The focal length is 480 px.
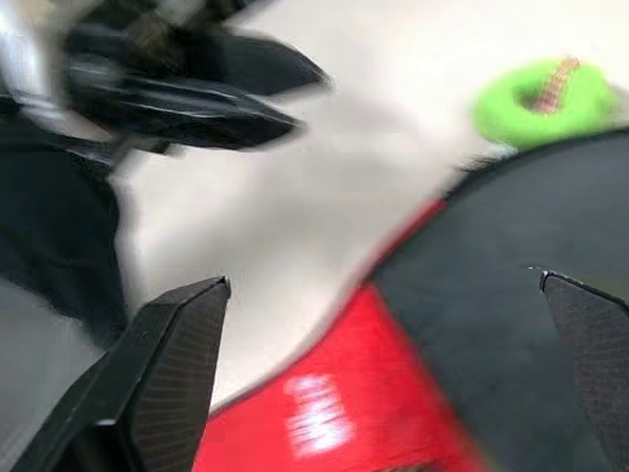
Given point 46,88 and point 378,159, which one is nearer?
point 46,88

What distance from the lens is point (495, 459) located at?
171mm

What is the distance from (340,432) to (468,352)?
0.07 meters

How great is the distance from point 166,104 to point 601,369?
168 millimetres

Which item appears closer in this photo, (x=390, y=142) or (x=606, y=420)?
(x=606, y=420)

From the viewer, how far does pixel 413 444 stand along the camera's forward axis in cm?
18.6

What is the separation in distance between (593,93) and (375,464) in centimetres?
20.6

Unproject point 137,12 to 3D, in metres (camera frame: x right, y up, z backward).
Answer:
(-0.068, 0.085, -0.187)

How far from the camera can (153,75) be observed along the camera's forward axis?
193mm

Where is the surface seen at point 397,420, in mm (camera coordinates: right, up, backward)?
(35, -77, -195)

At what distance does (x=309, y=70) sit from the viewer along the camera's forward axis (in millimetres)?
215

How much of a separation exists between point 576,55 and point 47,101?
0.29 m

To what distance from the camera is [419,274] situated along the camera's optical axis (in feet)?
0.76

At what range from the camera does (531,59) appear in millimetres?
303

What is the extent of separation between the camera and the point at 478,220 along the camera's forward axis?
235 millimetres

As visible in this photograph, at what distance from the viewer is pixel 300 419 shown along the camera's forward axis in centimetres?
21.6

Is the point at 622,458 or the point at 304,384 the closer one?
the point at 622,458

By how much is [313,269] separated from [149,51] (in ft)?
0.46

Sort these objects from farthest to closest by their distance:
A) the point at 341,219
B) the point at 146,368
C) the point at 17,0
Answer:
the point at 341,219 > the point at 17,0 > the point at 146,368

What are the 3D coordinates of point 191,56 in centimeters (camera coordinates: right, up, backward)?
(-5.3, 7.9, -21.3)

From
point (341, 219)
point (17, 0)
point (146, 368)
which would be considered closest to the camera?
point (146, 368)

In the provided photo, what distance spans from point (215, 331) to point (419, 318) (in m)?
0.14

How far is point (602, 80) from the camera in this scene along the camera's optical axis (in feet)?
0.78
